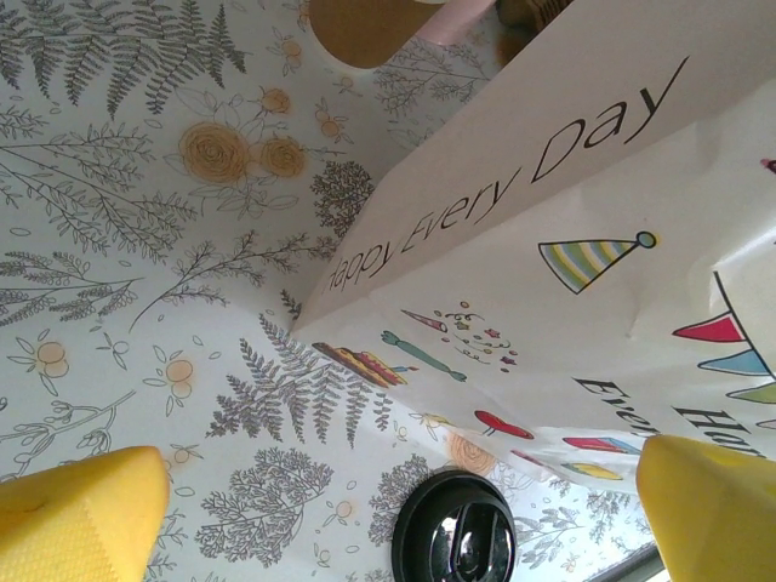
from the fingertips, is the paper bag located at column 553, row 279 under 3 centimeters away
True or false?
False.

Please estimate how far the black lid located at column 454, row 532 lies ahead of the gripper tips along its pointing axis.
4.7 inches in the pointing direction.

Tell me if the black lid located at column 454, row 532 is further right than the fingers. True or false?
True.

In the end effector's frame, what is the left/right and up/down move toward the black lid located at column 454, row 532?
The gripper should go 1.4 inches right and 7.0 inches down.

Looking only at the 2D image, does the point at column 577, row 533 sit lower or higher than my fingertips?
The point at column 577, row 533 is lower in the 2D image.

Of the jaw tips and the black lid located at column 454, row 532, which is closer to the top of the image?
The jaw tips are closer to the top edge than the black lid located at column 454, row 532.

